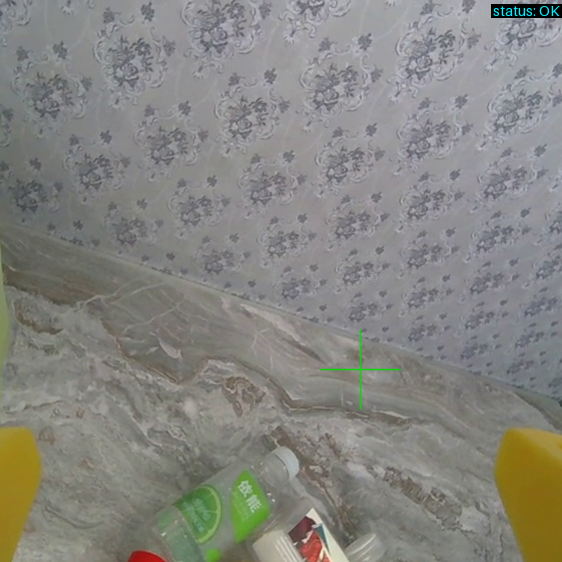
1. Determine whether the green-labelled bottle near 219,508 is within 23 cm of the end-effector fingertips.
no
